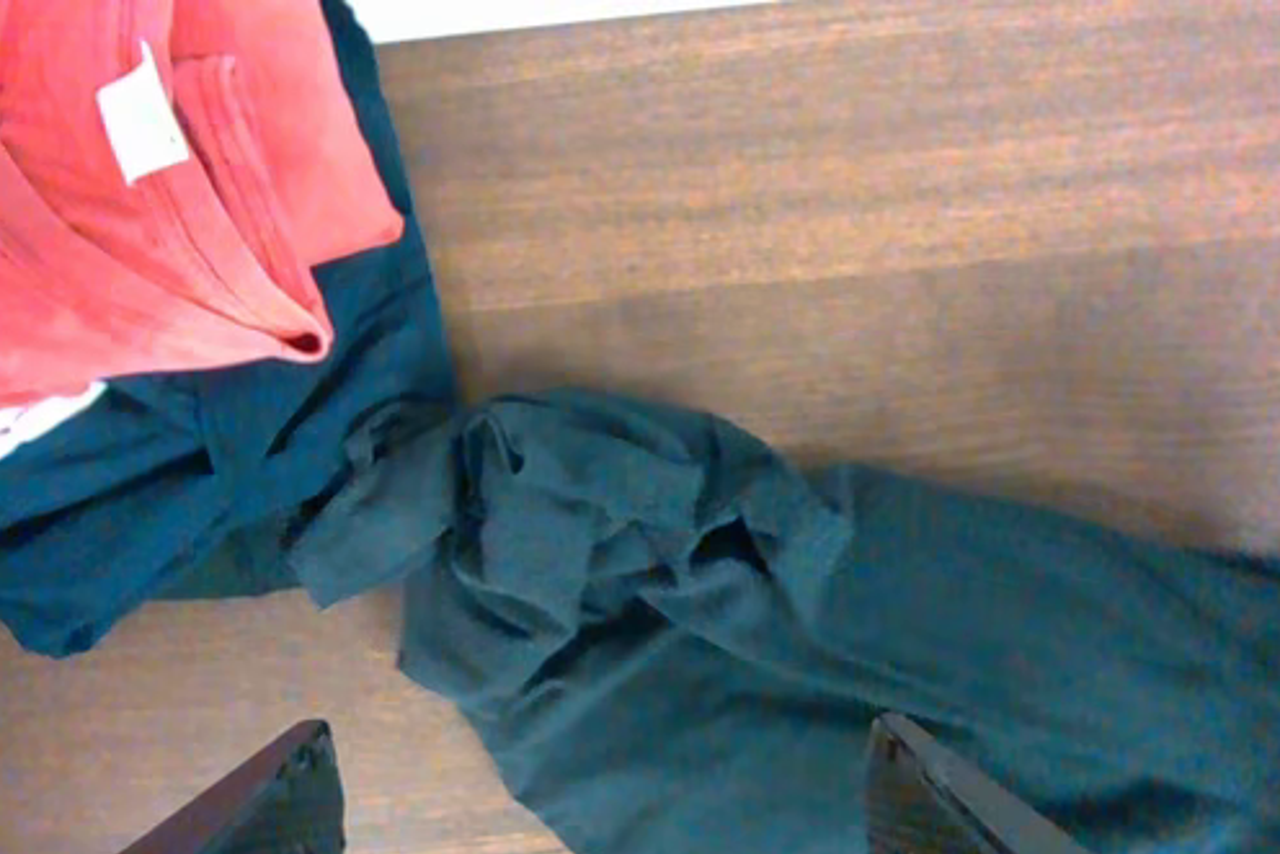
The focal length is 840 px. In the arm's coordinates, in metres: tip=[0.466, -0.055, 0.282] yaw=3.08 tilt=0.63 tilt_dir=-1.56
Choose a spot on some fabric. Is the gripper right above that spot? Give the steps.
Fabric: pixel (132, 512)
Going straight down, the gripper lands at: (639, 650)
Offset right in the picture ≈ -0.203 m
Offset up in the picture ≈ 0.055 m
Picture right, in the arm's axes = (cos(yaw), sin(yaw)) = (cos(3.08), sin(3.08)) = (-0.998, 0.062)
Picture up, in the arm's axes = (-sin(yaw), cos(yaw)) = (-0.062, -0.998)
Move = offset right × picture right + offset up × picture up = -0.203 × (-0.998, 0.062) + 0.055 × (-0.062, -0.998) = (0.199, -0.067) m
Target = tip + move = (0.466, -0.055) + (0.199, -0.067) = (0.665, -0.122) m
Distance to move = √(0.199² + (-0.067)²) = 0.210 m
Lined up (within 0.02 m)? 0.210 ≥ 0.02, so no
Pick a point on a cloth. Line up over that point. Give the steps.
Cloth: pixel (685, 605)
Going straight down, the gripper lands at: (639, 650)
Offset right in the picture ≈ 0.020 m
Offset up in the picture ≈ 0.020 m
Picture right, in the arm's axes = (cos(yaw), sin(yaw)) = (cos(3.08), sin(3.08)) = (-0.998, 0.062)
Picture up, in the arm's axes = (-sin(yaw), cos(yaw)) = (-0.062, -0.998)
Move = offset right × picture right + offset up × picture up = 0.020 × (-0.998, 0.062) + 0.020 × (-0.062, -0.998) = (-0.021, -0.019) m
Target = tip + move = (0.466, -0.055) + (-0.021, -0.019) = (0.445, -0.074) m
Distance to move = √((-0.021)² + (-0.019)²) = 0.028 m
Lined up to begin with (within 0.02 m)? 0.028 ≥ 0.02, so no
